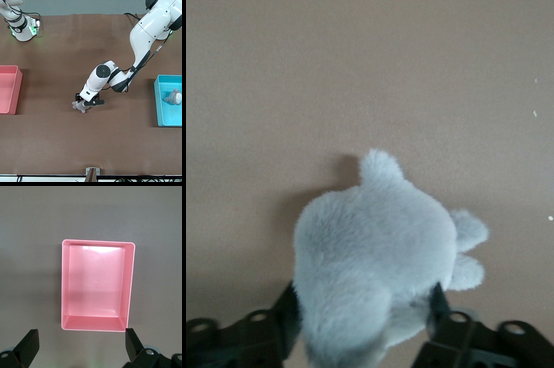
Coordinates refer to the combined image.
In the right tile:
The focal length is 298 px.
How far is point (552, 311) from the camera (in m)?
0.246
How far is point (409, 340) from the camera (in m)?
0.201
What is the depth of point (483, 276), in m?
0.216
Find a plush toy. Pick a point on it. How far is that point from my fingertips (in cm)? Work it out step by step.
Where the fingertips would meet: pixel (366, 299), depth ~ 16.4 cm
Plush toy: pixel (375, 238), depth ~ 13.1 cm
Ahead = object depth - fingertip depth = 13.1 - 16.4 = -3.3 cm
Right of the fingertips ~ 0.6 cm
Down from the fingertips ~ -4.0 cm
Straight-line distance = sqrt(ahead**2 + right**2 + down**2) = sqrt((-3.3)**2 + 0.6**2 + (-4.0)**2) = 5.2 cm
